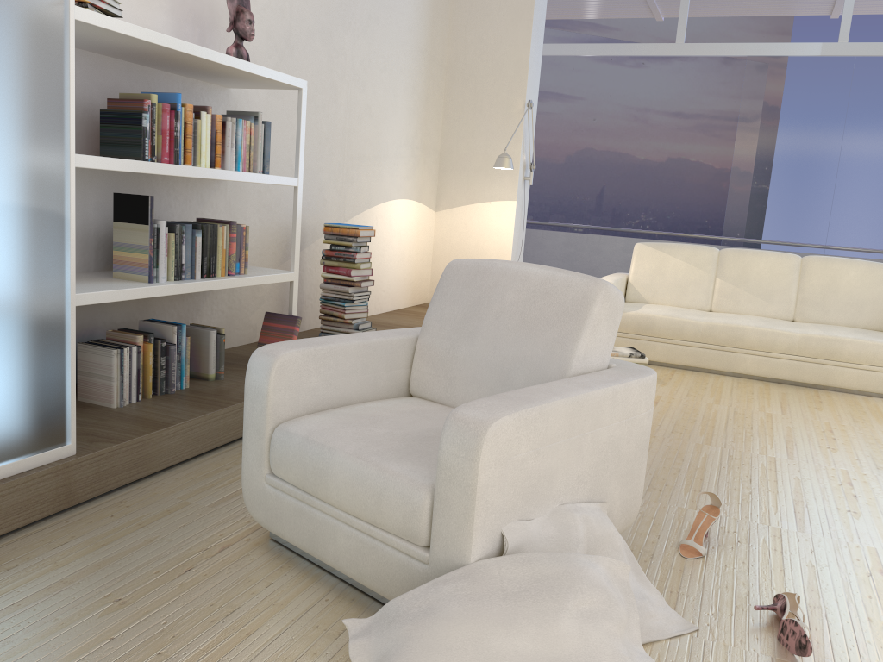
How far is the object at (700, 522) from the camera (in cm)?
247.1
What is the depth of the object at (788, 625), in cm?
197.7
